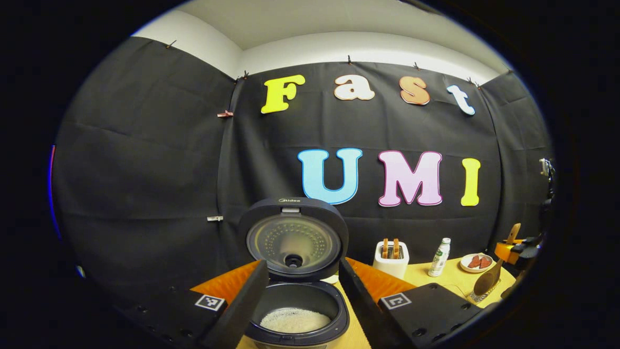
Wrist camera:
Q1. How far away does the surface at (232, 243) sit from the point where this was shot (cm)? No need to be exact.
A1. 87 cm

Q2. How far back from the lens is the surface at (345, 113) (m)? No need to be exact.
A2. 0.90 m

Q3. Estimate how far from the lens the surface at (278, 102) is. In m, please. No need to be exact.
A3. 0.97 m

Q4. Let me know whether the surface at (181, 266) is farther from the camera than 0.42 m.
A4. Yes

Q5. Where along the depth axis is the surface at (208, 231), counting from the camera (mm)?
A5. 787 mm

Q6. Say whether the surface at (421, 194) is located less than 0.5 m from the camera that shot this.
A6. No

